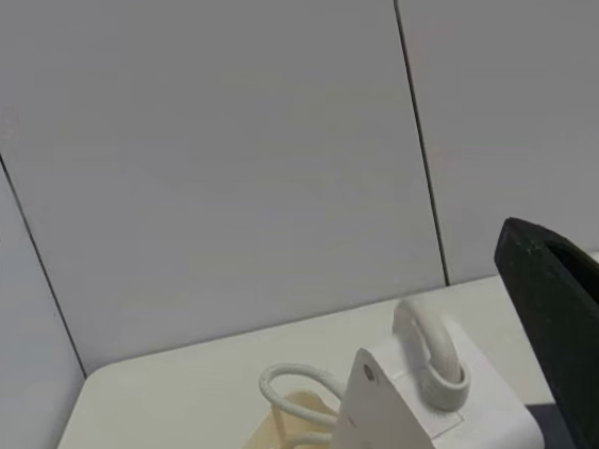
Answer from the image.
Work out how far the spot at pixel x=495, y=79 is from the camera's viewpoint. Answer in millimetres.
666 mm
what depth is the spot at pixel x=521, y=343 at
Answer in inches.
23.9 in
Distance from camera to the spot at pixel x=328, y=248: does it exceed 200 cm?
no
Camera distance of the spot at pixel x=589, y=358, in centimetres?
10.2 cm
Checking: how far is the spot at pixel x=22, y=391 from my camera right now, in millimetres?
584 mm
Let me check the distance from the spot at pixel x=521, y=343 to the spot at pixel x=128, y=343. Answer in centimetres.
39.8 cm
